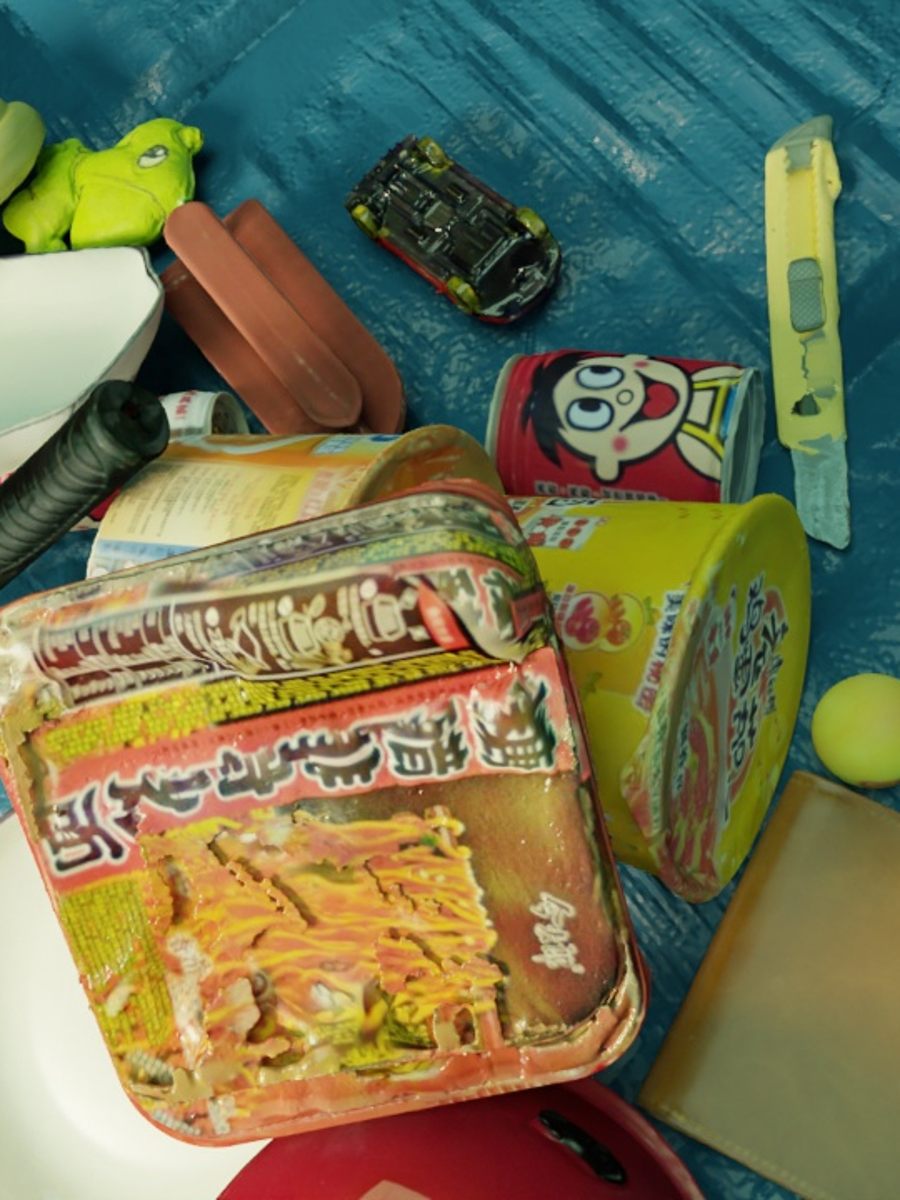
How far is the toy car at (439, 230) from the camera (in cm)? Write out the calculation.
Edges: (377, 163), (546, 297)
Physical size across the view ≈ 9.3 cm
Size in the image = √((546 − 377)² + (297 − 163)²) = 216 px
Focal length ≈ 1530 px
Depth = focal length × physical size / size in the image = 1530 × 9.3 / 216 = 65.9 cm
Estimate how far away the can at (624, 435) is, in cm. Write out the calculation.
Edges: (488, 420), (764, 429)
Physical size across the view ≈ 10.6 cm
Size in the image = √((764 − 488)² + (429 − 420)²) = 276 px
Depth = focal length × physical size / size in the image = 1530 × 10.6 / 276 = 58.8 cm
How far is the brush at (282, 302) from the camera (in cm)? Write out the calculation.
Edges: (187, 202), (382, 432)
Physical size across the view ≈ 12.8 cm
Size in the image = √((382 − 187)² + (432 − 202)²) = 302 px
Depth = focal length × physical size / size in the image = 1530 × 12.8 / 302 = 64.8 cm
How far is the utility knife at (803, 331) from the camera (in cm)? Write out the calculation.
Edges: (801, 123), (812, 536)
Physical size across the view ≈ 16.3 cm
Size in the image = √((812 − 801)² + (536 − 123)²) = 413 px
Depth = focal length × physical size / size in the image = 1530 × 16.3 / 413 = 60.4 cm
